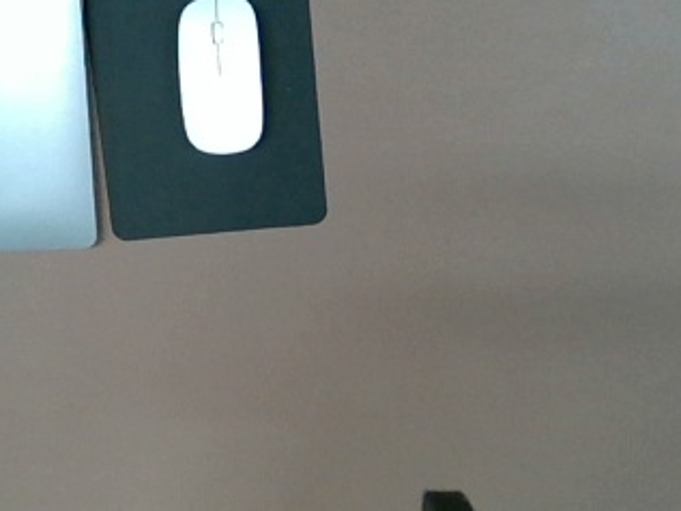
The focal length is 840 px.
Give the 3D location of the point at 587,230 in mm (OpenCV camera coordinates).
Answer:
(180, -19, 644)

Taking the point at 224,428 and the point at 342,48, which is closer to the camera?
the point at 342,48

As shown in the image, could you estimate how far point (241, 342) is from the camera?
2.109ft

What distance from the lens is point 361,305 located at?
0.643m

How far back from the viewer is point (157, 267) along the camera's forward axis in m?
0.626

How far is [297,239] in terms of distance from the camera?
24.77 inches

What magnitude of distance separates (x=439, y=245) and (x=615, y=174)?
137 millimetres

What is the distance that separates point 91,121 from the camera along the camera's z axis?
0.596 metres

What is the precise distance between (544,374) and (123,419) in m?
0.328

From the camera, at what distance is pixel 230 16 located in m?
0.578

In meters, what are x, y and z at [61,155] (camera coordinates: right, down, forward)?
(-0.207, -0.074, 0.595)

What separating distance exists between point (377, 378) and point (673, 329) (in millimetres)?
224

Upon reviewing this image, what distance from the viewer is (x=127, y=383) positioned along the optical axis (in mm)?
643

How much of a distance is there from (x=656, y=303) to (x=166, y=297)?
1.208ft

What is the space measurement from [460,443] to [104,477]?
0.284 meters

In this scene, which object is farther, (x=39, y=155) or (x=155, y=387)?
(x=155, y=387)

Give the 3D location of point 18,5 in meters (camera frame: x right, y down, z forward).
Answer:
(-0.231, -0.180, 0.568)

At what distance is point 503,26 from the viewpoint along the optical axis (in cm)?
60.8

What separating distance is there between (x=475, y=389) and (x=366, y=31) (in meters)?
0.284

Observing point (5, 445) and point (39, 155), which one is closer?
point (39, 155)

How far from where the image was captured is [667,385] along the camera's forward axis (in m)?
0.673
